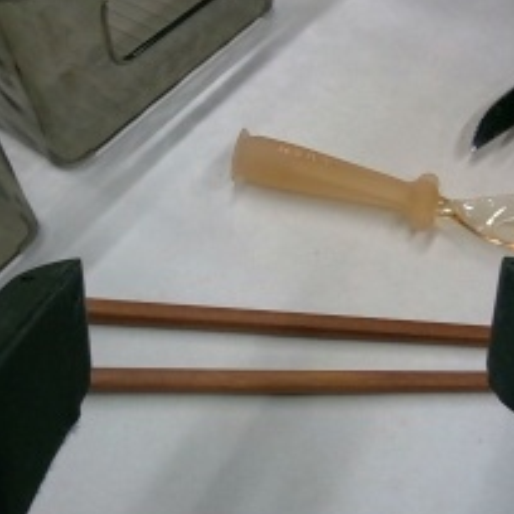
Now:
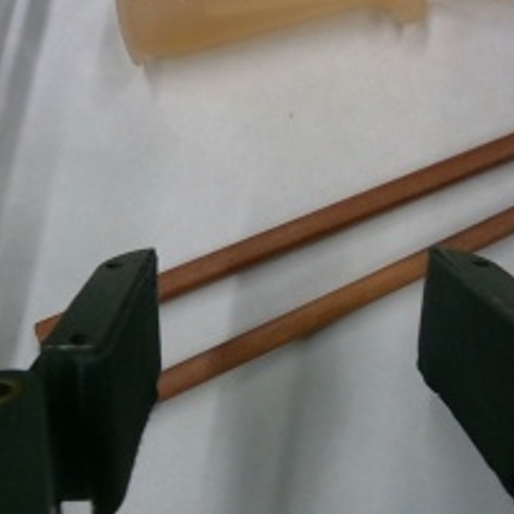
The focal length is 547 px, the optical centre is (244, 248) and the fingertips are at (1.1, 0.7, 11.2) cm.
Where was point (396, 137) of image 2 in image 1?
[382, 296]
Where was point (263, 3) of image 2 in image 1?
[329, 177]
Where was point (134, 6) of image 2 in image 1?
[248, 143]
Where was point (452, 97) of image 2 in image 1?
[430, 288]
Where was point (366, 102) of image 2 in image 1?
[370, 266]
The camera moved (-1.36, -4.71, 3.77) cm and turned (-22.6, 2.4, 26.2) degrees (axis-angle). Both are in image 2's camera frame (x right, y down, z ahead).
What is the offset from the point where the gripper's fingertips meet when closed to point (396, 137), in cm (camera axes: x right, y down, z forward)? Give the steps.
Same point in image 1: (382, 296)
Lens distortion: small
Without the rotation = (382, 296) rotated by (22.6, -2.4, -26.2) degrees = (323, 17)
Parallax in y = 17 − 137 = -120 px
Pixels from centre = 17 − 248 = -231 px
Depth = (focal length × move down − pixels from centre × move ahead) ÷ parallax = (547 × (-4.71) − (-231) × 3.77) ÷ (-120) = (-2576.37 − (-870.87)) ÷ (-120) = -1705.5 ÷ (-120) = 14.2 cm
Right of the camera = (x − centre x) × depth ÷ focal length = (396 − 244) × 14.2 ÷ 547 = 3.9 cm
Down from the camera = (y − centre y) × depth ÷ focal length = (137 − 248) × 14.2 ÷ 547 = -2.9 cm
From the fingertips = (right, down, depth) − fingertips = (3.9, -2.9, 14.2) − (1.1, 0.7, 11.2) = (2.8, -3.6, 3.0) cm
Between the fingers? no
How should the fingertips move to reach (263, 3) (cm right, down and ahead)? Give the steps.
Same point in image 1: (329, 177)
Lens distortion: small
Without the rotation = (329, 177) rotated by (22.6, -2.4, -26.2) degrees = (217, -90)
Parallax in y = -90 − 3 = -93 px
Pixels from centre = -90 − 248 = -338 px
Depth = (focal length × move down − pixels from centre × move ahead) ÷ parallax = (547 × (-4.71) − (-338) × 3.77) ÷ (-93) = (-2576.37 − (-1274.26)) ÷ (-93) = -1302.11 ÷ (-93) = 14.0 cm
Right of the camera = (x − centre x) × depth ÷ focal length = (263 − 244) × 14.0 ÷ 547 = 0.5 cm
Down from the camera = (y − centre y) × depth ÷ focal length = (3 − 248) × 14.0 ÷ 547 = -6.3 cm
From the fingertips = (right, down, depth) − fingertips = (0.5, -6.3, 14.0) − (1.1, 0.7, 11.2) = (-0.6, -7.0, 2.8) cm
Between the fingers? no
